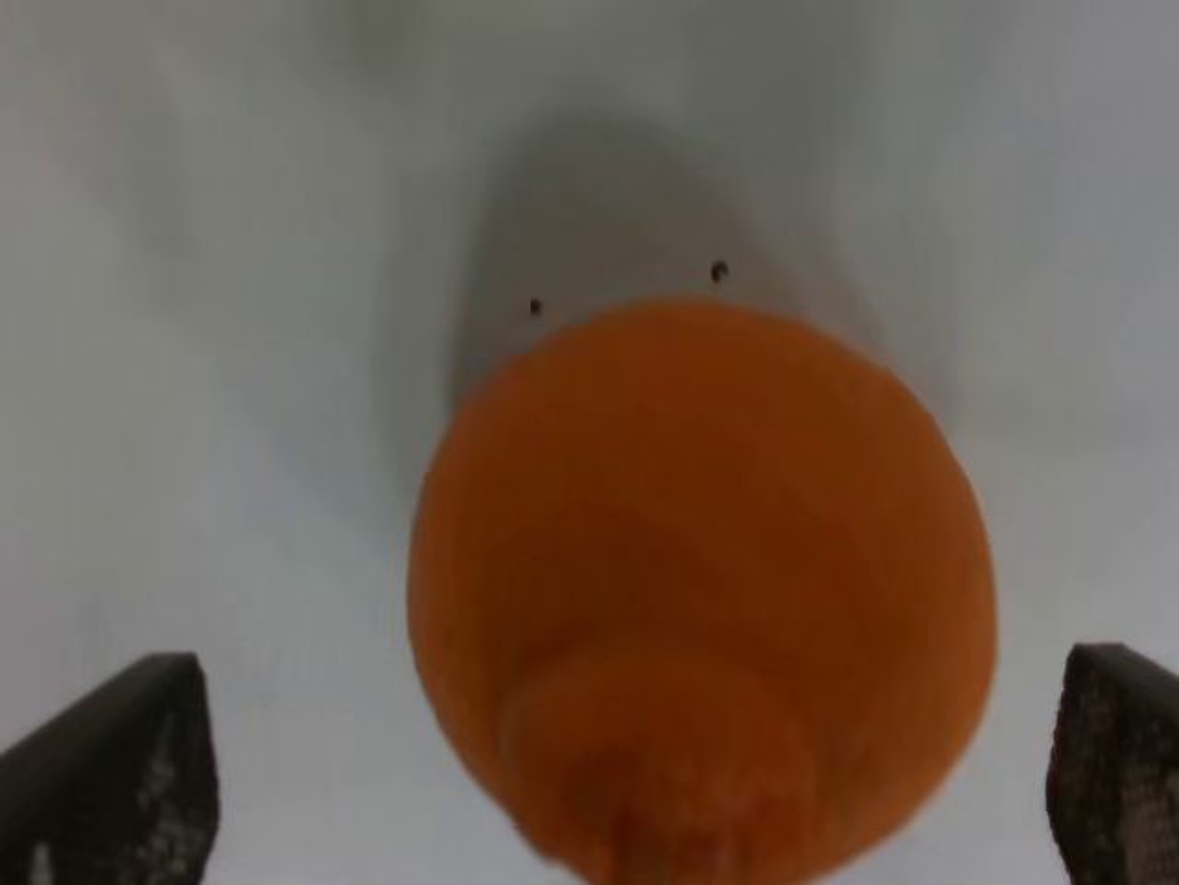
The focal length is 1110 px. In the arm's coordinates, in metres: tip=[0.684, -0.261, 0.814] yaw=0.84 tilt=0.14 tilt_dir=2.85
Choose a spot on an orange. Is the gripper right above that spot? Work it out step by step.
Orange: pixel (699, 589)
Where the gripper would land: (628, 734)
Gap right in the picture ≈ 0.007 m
Gap up in the picture ≈ 0.012 m
Picture right, in the arm's axes = (cos(yaw), sin(yaw)) = (cos(0.84), sin(0.84)) = (0.667, 0.745)
Picture up, in the arm's axes = (-sin(yaw), cos(yaw)) = (-0.745, 0.667)
Move = gap right × picture right + gap up × picture up = 0.007 × (0.667, 0.745) + 0.012 × (-0.745, 0.667) = (-0.004, 0.013) m
New position = tip + move = (0.684, -0.261) + (-0.004, 0.013) = (0.680, -0.248) m
Length of the move = √((-0.004)² + 0.013²) = 0.014 m
Lined up (within 0.02 m)? 0.014 < 0.02, so yes
